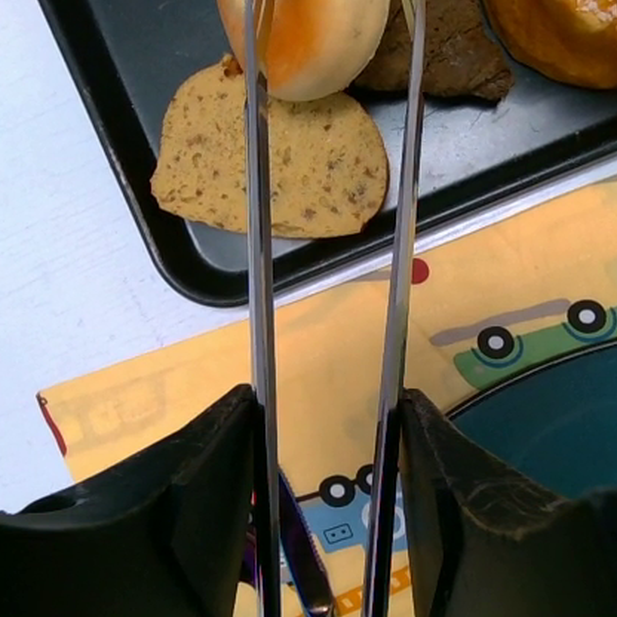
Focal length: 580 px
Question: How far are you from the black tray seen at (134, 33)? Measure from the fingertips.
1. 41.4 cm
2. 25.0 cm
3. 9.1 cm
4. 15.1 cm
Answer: 2

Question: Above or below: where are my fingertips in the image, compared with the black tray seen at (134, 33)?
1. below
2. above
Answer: 1

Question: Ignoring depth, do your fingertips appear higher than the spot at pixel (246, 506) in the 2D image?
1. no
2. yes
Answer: 2

